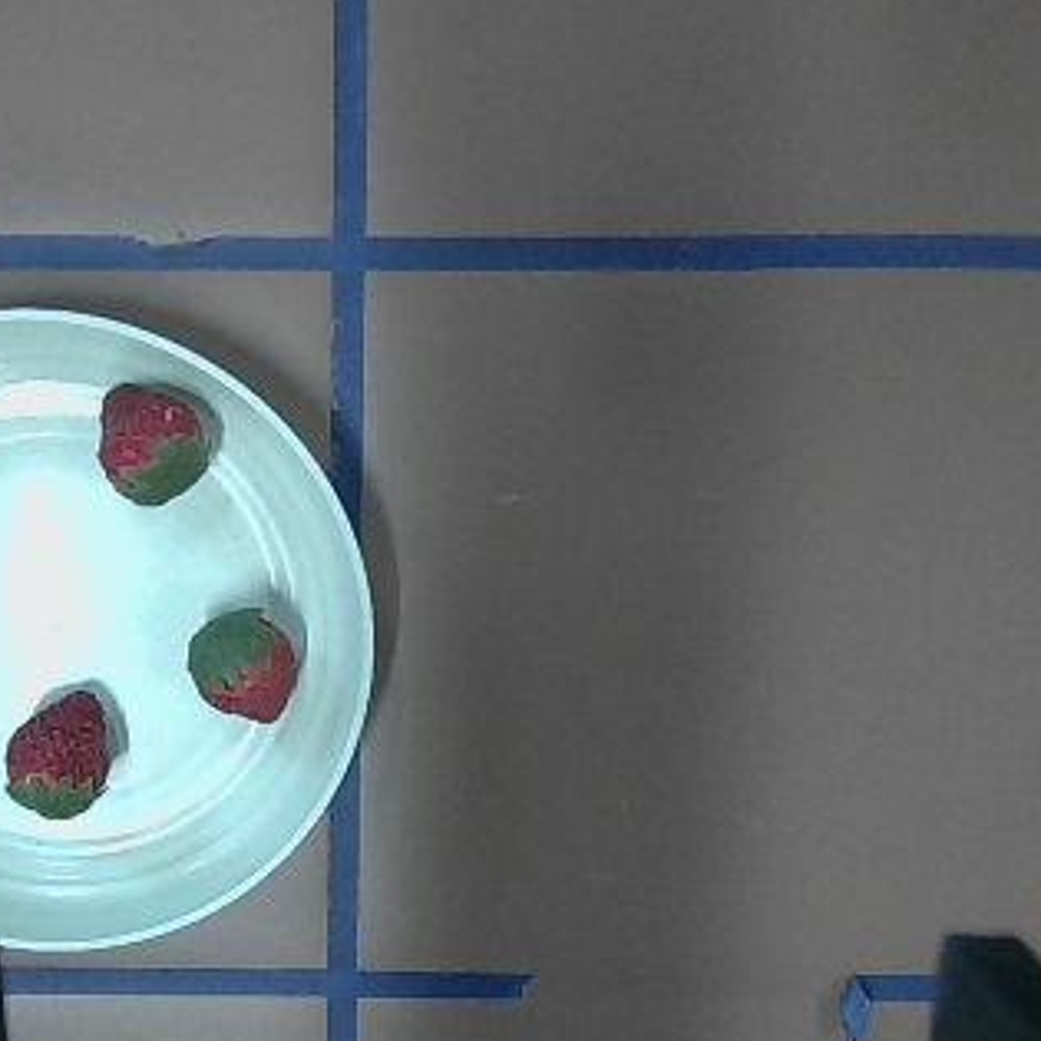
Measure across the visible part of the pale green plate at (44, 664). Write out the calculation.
Real size ~ 19.6 cm
Endpoints: (44, 312), (44, 946)
Apparent size = 946 - 312 = 634 px
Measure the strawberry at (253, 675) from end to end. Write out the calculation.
Real size ~ 3.3 cm
Endpoints: (205, 627), (285, 706)
Apparent size = sqrt((285 - 205)**2 + (706 - 627)**2) = 112 px
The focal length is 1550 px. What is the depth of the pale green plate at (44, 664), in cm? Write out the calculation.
Depth = focal length * real size / apparent size = 1550 * 19.6 / 634 = 47.9 cm
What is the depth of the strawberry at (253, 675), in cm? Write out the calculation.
Depth = focal length * real size / apparent size = 1550 * 3.3 / 112 = 45.7 cm
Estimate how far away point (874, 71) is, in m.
0.440
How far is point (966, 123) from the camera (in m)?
0.443
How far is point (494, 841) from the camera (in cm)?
49.8
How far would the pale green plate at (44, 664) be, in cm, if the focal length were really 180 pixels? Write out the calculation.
Depth = focal length * real size / apparent size = 180 * 19.6 / 634 = 5.6 cm
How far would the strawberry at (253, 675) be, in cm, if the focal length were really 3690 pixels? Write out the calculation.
Depth = focal length * real size / apparent size = 3690 * 3.3 / 112 = 108.7 cm
